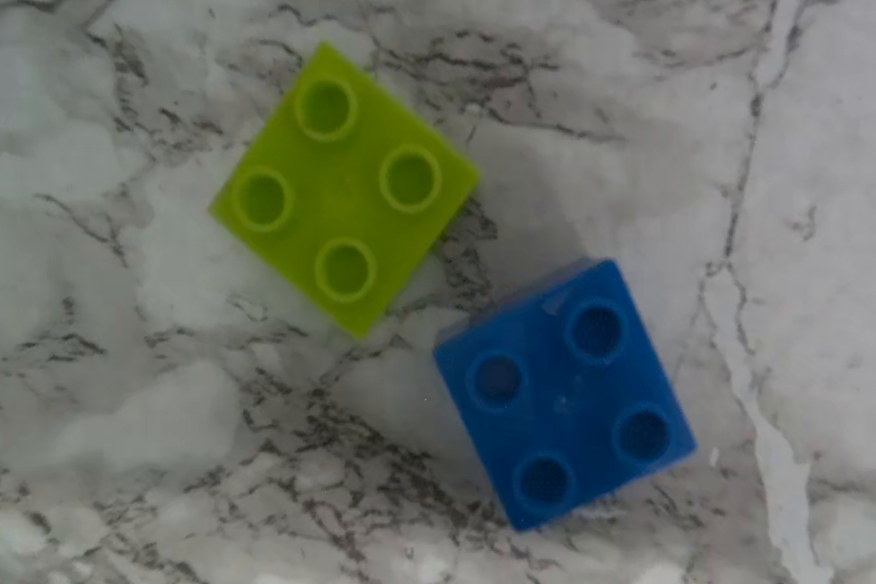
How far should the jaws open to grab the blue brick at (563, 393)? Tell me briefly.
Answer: Probably around 3 cm.
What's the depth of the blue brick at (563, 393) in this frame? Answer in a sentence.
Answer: That's 9 cm.
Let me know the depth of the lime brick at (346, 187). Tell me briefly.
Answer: Roughly 9 cm.
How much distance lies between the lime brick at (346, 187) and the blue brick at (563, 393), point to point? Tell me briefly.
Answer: 4 cm or so.
